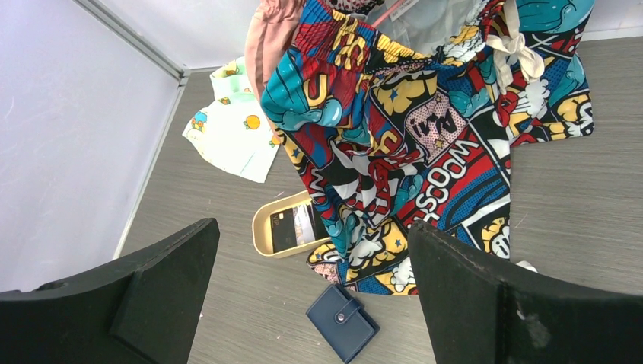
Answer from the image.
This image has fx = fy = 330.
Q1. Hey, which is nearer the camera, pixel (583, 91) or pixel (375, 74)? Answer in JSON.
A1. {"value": "pixel (375, 74)"}

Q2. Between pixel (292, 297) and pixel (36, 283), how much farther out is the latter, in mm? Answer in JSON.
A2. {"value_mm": 153}

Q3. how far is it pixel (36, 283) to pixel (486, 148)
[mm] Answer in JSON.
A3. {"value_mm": 993}

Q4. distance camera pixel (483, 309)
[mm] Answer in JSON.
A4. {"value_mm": 83}

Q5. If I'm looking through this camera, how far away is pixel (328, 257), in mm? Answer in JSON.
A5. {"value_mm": 551}

